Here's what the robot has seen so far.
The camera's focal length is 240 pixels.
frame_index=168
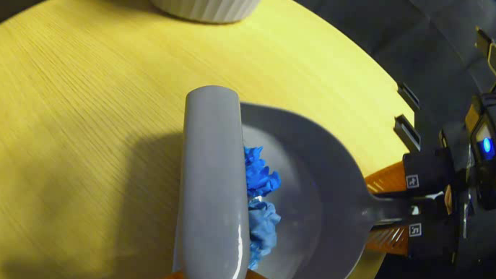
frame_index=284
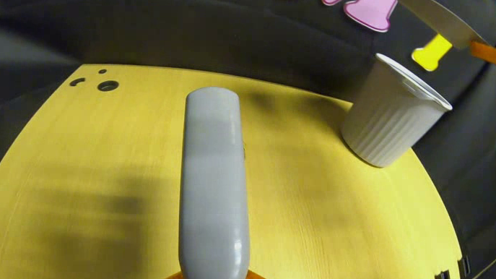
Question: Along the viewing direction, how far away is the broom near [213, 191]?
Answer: 10.9 centimeters

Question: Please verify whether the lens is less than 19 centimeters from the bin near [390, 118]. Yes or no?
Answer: No

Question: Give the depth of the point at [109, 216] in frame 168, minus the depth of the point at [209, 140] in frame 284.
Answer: 2.8 centimeters

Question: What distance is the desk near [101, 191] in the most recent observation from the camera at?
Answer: 27.0 centimeters

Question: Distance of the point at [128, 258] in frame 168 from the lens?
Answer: 14.3 centimeters

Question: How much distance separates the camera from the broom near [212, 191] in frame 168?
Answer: 10.9 centimeters

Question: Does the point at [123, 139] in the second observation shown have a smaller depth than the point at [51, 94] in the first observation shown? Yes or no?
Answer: No

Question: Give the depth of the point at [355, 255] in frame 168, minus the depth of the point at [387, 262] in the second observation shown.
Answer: -12.0 centimeters

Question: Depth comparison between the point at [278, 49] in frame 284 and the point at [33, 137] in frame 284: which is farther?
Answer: The point at [278, 49] in frame 284

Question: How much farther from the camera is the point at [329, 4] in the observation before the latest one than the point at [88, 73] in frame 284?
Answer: 28.6 centimeters

